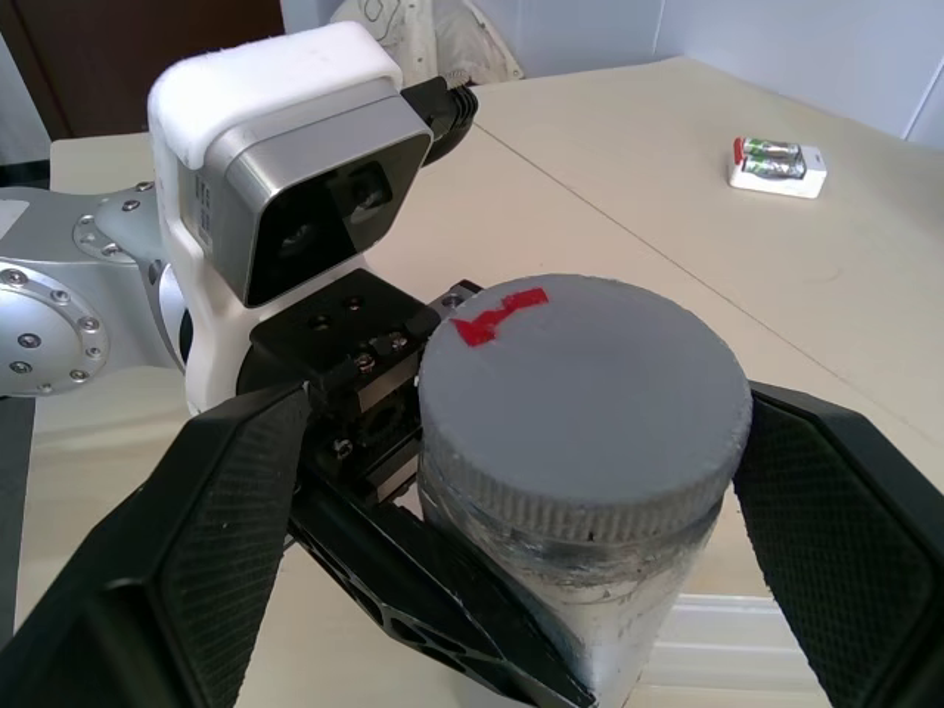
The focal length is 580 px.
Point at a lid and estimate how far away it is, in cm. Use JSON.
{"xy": [577, 396], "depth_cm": 8.2}
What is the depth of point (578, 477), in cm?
7.2
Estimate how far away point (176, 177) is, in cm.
10.1
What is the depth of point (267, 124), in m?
0.094
